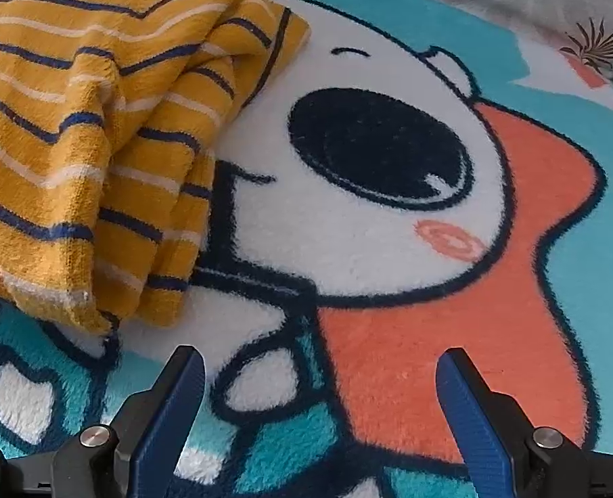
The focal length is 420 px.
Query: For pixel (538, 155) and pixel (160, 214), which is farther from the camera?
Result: pixel (538, 155)
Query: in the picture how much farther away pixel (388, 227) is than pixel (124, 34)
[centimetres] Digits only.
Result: 4.5
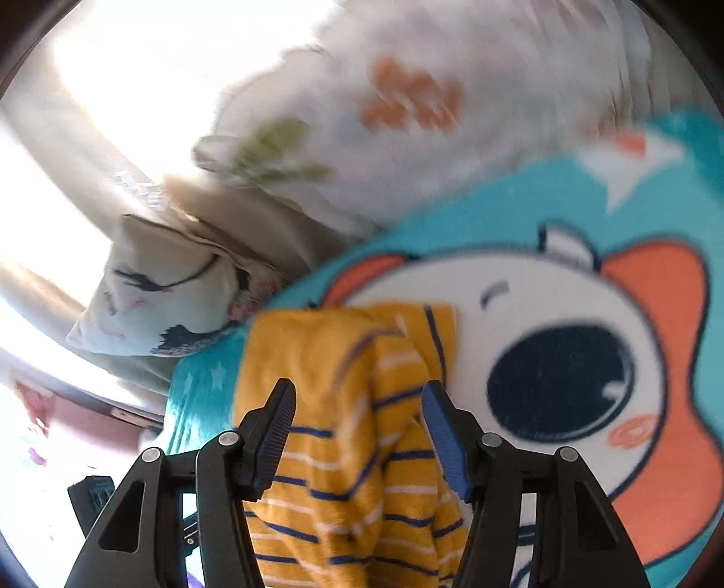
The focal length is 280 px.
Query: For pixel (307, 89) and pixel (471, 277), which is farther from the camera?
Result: pixel (471, 277)
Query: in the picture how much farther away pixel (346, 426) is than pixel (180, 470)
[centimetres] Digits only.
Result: 9.4
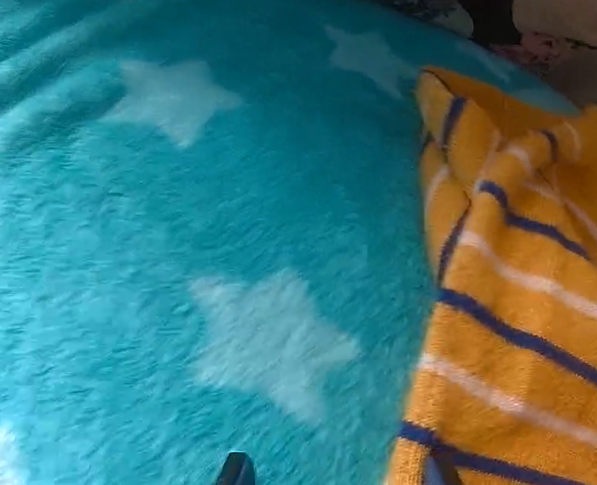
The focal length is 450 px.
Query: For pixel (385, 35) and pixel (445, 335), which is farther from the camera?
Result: pixel (385, 35)
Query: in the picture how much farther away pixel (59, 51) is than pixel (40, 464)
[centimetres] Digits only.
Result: 7.4
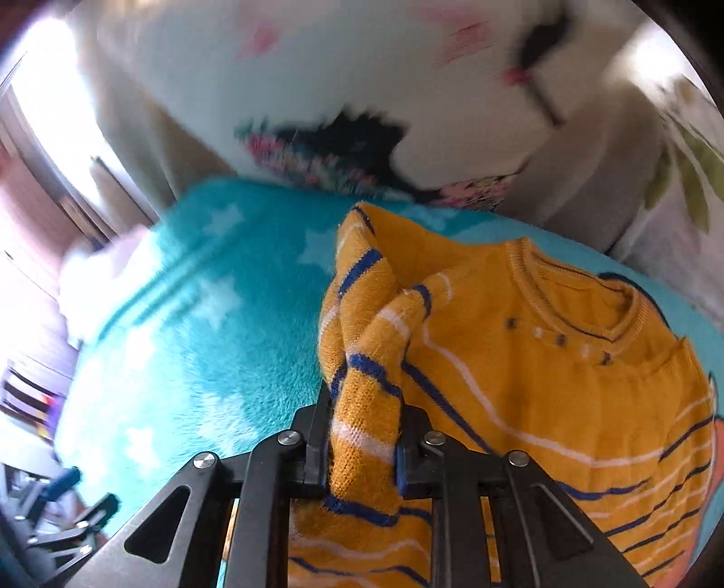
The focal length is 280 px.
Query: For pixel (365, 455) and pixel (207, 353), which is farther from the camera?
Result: pixel (207, 353)
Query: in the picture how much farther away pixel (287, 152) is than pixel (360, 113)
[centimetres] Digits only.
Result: 5.8
